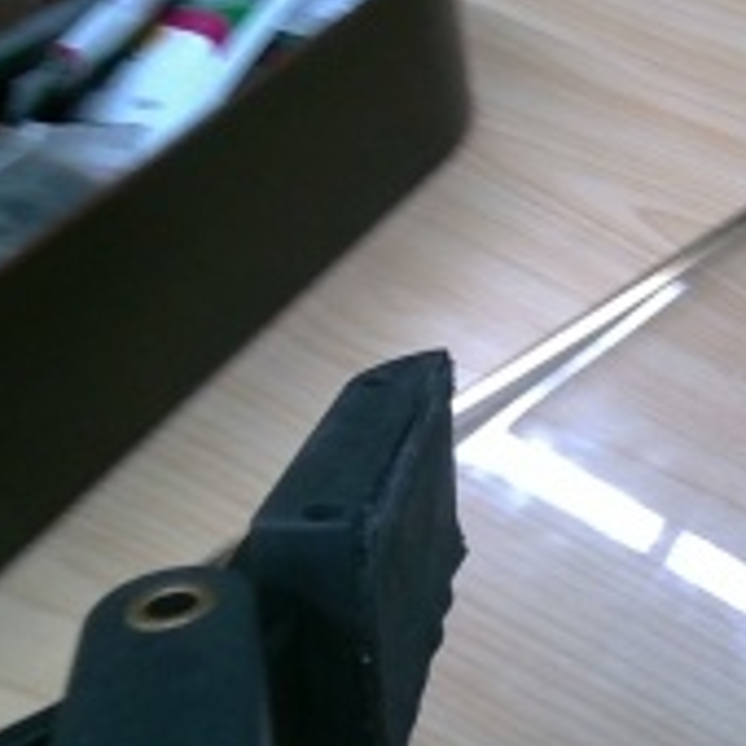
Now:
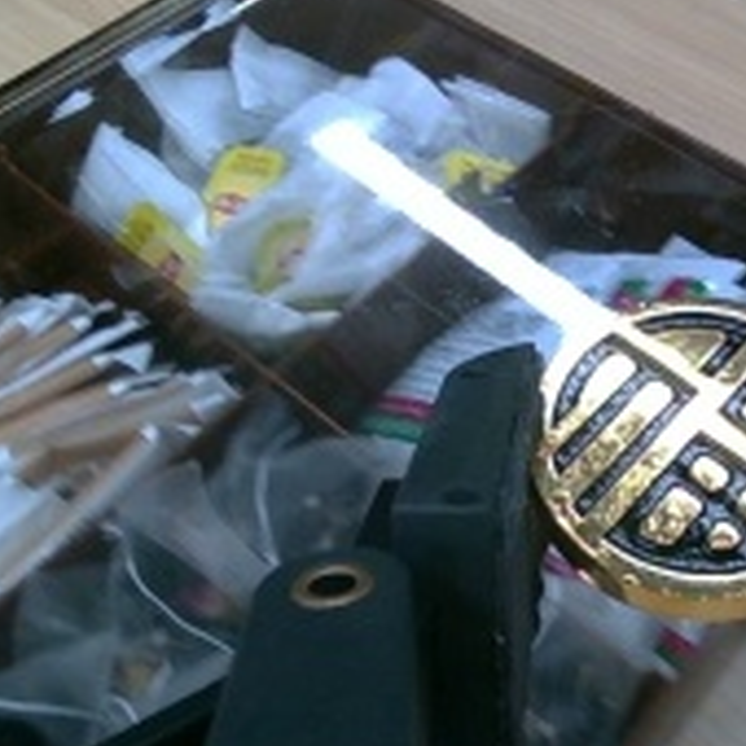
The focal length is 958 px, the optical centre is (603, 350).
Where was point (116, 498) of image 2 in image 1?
out of view
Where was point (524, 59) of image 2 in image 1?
out of view
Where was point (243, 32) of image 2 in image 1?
out of view
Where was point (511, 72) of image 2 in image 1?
out of view
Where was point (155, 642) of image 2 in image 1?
out of view
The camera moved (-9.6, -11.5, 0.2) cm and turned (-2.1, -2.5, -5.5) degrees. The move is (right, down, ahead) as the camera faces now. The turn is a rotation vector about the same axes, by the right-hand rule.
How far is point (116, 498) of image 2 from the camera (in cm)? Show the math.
Match in image 1: out of view, so can't triangulate
Depth ≈ 21.8 cm
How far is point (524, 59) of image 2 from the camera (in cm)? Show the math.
Match in image 1: out of view, so can't triangulate
Depth ≈ 29.7 cm
